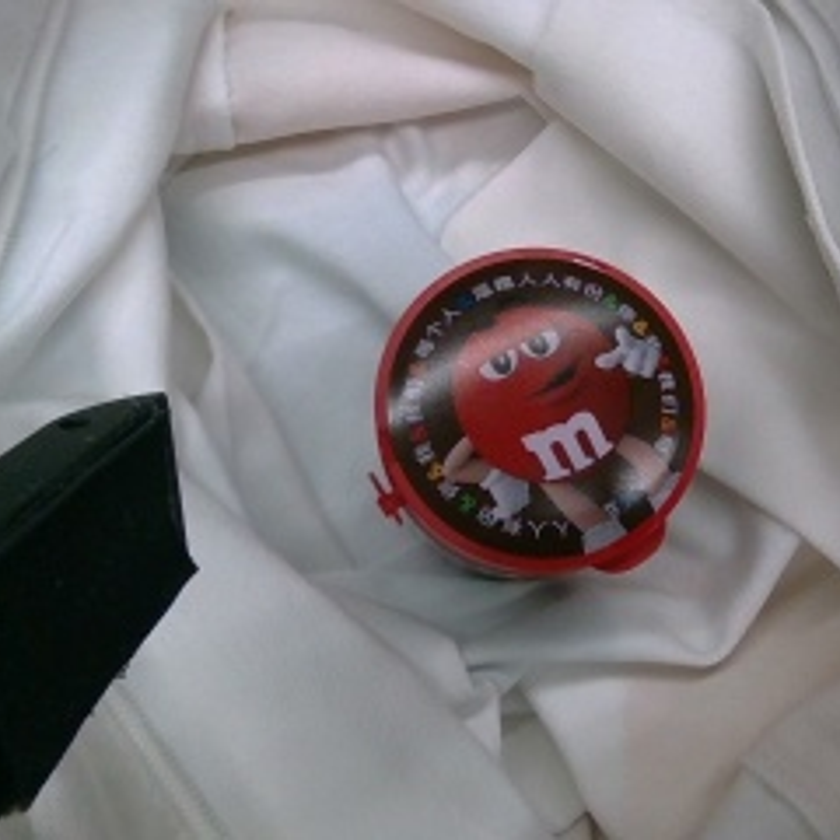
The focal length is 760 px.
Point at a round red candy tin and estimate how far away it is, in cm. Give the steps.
Position in the image: (540, 386)
Opposite edges: (376, 413), (701, 413)
Size in pixels = 701 - 376 = 325 px
True size ~ 6.3 cm
Distance = focal length * true size / size in pixels = 760 * 6.3 / 325 = 14.7 cm
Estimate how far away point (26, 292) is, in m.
0.166
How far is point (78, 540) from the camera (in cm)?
7.1
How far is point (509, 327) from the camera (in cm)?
14.9
